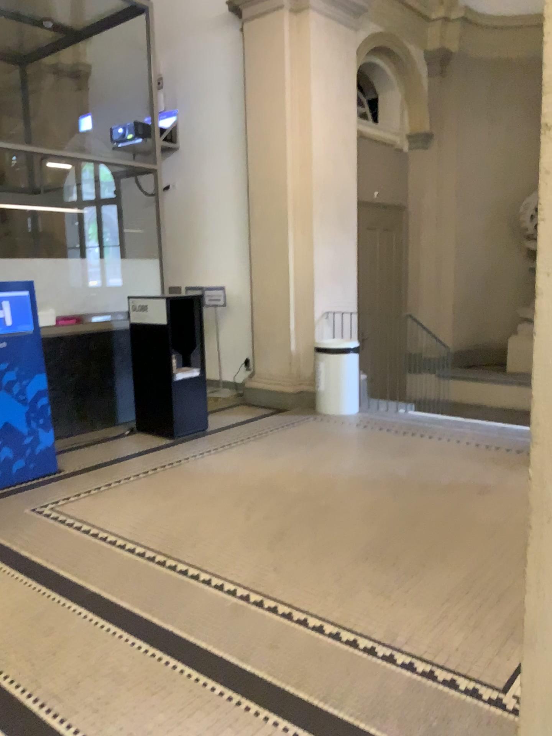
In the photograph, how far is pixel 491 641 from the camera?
2355 millimetres

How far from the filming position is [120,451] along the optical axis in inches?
196

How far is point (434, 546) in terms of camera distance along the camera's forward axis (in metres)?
3.18

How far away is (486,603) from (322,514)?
120 centimetres

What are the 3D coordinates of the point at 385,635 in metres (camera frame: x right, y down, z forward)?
(0.42, 1.06, 2.42)

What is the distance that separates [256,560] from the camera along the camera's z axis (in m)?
3.09

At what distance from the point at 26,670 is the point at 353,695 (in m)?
1.20

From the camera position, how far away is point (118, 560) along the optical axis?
3119 mm

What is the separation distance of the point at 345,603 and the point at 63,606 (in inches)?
48.5

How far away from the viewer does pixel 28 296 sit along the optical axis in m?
4.46

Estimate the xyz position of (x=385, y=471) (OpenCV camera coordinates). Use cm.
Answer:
(77, 75, 438)

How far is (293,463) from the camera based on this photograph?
4.60 m

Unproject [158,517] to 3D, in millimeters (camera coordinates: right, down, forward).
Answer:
(-705, 899, 3652)

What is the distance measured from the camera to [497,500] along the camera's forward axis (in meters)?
3.80

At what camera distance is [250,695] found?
2.09m

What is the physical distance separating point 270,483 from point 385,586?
4.96 feet

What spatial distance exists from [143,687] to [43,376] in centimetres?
312

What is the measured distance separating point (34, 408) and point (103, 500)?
941mm
